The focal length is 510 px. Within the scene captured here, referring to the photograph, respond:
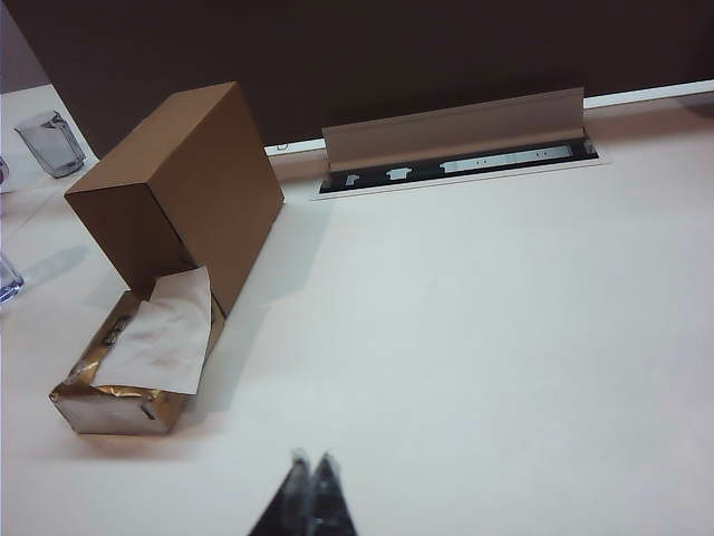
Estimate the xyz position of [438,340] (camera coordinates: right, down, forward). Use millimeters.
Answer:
(70, 68, 470)

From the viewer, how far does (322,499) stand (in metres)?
0.37

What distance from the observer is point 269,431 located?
16.95 inches

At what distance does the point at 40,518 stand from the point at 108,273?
1.123 ft

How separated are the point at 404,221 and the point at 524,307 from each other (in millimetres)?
206

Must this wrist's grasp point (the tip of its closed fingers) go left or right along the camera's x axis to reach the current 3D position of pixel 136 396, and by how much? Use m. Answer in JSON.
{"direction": "left", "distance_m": 0.179}

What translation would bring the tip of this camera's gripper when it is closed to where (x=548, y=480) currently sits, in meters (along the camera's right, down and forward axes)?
(0.137, 0.111, 0.256)

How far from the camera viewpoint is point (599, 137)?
0.69 metres

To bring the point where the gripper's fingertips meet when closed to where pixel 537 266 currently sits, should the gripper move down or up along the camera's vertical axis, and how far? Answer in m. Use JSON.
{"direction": "up", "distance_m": 0.037}

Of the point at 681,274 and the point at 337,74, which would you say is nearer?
the point at 681,274

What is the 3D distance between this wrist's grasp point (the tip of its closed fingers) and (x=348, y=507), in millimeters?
302

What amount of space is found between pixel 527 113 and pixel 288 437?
1.799 ft

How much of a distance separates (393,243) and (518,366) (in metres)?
0.23

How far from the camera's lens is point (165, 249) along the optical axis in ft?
1.64

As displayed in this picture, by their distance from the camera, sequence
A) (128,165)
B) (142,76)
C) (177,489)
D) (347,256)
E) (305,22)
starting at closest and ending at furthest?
(177,489) < (128,165) < (347,256) < (305,22) < (142,76)

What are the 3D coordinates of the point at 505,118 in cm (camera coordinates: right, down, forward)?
(20.3, -21.0, 72.6)

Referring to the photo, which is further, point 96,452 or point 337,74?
point 337,74

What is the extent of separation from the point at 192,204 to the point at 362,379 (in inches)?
9.44

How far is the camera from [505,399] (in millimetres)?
408

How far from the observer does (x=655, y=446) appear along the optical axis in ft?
1.17

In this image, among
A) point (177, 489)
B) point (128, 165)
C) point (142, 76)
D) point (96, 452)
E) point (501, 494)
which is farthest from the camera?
point (142, 76)

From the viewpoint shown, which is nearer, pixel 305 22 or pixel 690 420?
pixel 690 420

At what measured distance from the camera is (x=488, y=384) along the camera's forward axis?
16.61 inches

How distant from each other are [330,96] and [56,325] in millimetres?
484

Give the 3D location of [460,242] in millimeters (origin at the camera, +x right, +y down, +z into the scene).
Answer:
(110, -27, 577)

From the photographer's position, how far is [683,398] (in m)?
0.38

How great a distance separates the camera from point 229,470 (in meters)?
0.41
